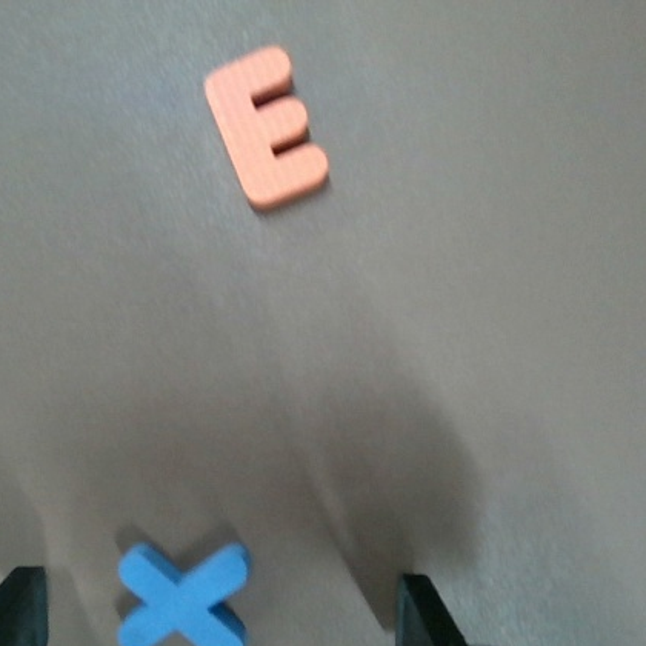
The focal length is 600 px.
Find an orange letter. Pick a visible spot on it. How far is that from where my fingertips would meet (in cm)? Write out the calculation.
Where the fingertips would meet: pixel (222, 601), depth: about 16.4 cm
Orange letter: pixel (257, 77), depth: about 13.4 cm
Forward = object depth - fingertip depth = 13.4 - 16.4 = -3.0 cm
Right of the fingertips: about 1.0 cm
Down from the fingertips: about -13.0 cm
Straight-line distance = sqrt(forward^2 + right^2 + down^2) = sqrt((-3.0)^2 + 1.0^2 + (-13.0)^2) = 13.4 cm
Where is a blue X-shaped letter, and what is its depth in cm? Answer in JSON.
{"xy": [185, 603], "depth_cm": 14.5}
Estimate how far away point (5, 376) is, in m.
0.151
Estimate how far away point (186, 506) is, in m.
0.151
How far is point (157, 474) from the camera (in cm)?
15.1
